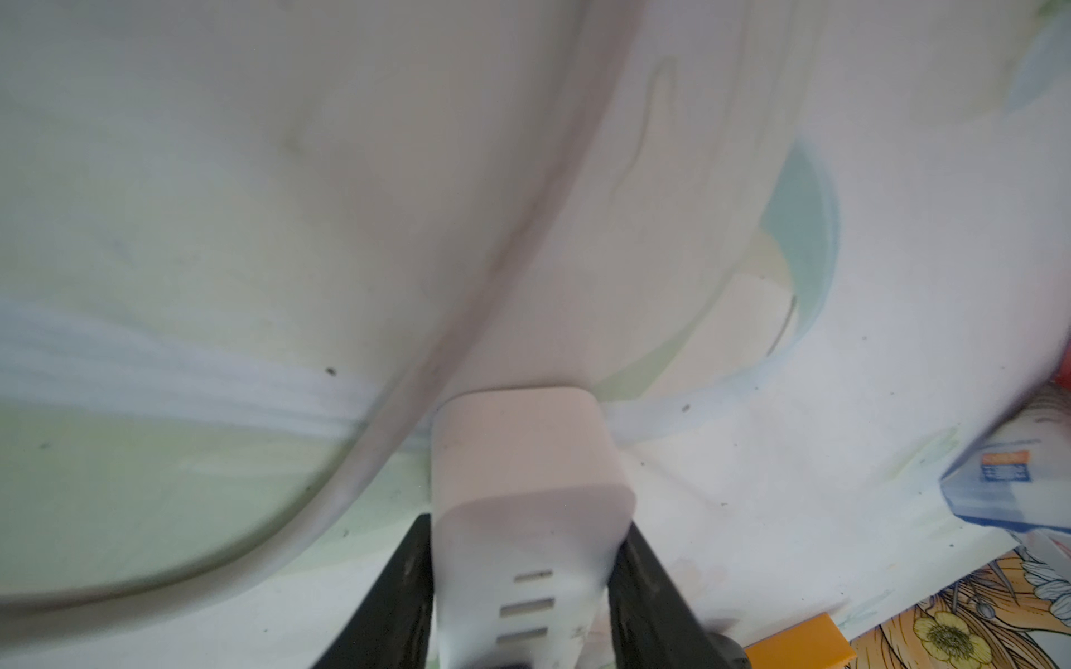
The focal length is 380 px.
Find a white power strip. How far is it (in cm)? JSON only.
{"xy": [533, 500], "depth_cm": 6.9}
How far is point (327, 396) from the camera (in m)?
0.075
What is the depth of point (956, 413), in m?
0.169
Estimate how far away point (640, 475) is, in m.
0.122
